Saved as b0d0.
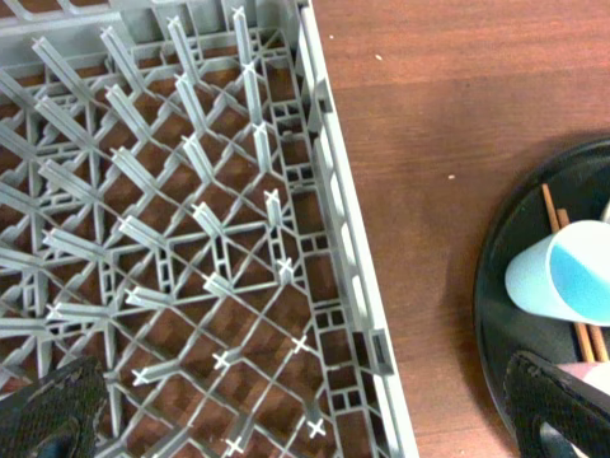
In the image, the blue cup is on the right.
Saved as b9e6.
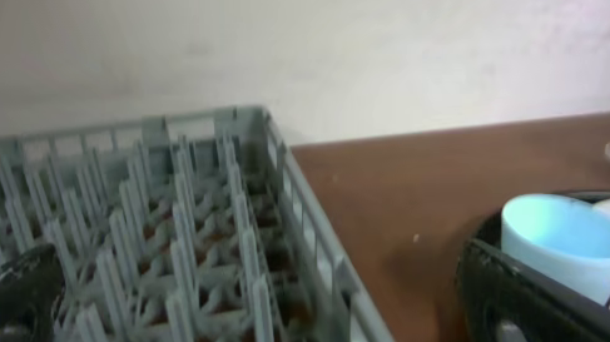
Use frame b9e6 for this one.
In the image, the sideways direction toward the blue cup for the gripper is right.
